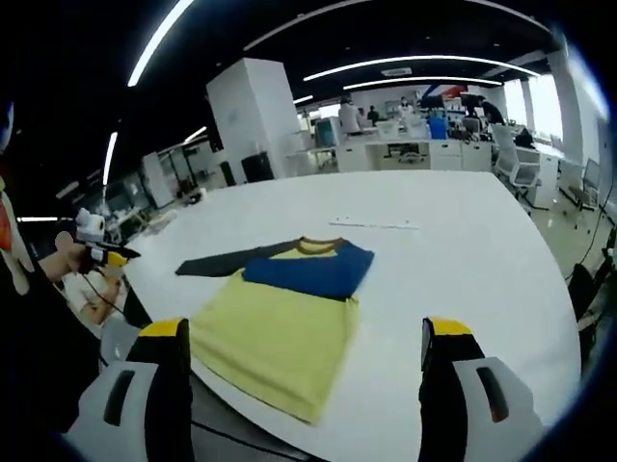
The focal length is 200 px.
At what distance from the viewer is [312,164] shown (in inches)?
147.54

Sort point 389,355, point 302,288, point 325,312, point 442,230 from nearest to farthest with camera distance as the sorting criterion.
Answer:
point 389,355, point 325,312, point 302,288, point 442,230

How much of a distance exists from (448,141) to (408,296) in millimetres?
2186

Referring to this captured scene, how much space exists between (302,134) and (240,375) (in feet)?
9.201

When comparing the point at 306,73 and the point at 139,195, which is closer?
the point at 306,73

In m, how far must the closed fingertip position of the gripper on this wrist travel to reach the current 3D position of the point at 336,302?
0.264

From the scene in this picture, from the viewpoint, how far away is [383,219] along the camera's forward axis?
0.602 m

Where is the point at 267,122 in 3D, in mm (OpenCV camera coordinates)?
(-556, -1645, 2719)

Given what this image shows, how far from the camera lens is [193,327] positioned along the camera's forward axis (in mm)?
382

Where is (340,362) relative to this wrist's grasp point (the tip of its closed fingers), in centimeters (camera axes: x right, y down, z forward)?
(4.5, 14.6, 13.9)

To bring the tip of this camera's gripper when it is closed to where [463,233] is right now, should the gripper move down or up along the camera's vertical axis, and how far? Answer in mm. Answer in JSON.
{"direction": "up", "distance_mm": 52}

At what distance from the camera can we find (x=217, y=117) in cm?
292.3

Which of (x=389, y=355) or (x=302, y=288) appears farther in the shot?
(x=302, y=288)

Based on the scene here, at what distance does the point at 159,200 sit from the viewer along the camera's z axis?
21.045 ft

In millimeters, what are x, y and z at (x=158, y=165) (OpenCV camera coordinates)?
(-5698, -2626, 6176)

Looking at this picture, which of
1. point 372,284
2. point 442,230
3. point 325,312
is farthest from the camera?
point 442,230

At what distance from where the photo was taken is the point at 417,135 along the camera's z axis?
192.4 centimetres

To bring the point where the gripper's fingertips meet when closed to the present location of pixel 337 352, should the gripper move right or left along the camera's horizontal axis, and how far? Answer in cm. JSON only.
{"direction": "right", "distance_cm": 4.1}

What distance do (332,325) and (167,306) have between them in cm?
48.2

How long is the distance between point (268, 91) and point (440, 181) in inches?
117.76

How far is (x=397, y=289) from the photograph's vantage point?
362mm

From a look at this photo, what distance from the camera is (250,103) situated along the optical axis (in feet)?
8.316

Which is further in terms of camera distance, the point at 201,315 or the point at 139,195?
the point at 139,195

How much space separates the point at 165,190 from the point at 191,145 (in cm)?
218.8

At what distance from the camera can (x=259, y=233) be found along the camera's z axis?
2.425 ft

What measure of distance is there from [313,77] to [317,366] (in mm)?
5979

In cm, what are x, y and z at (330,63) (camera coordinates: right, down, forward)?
(61.5, -407.8, 363.7)
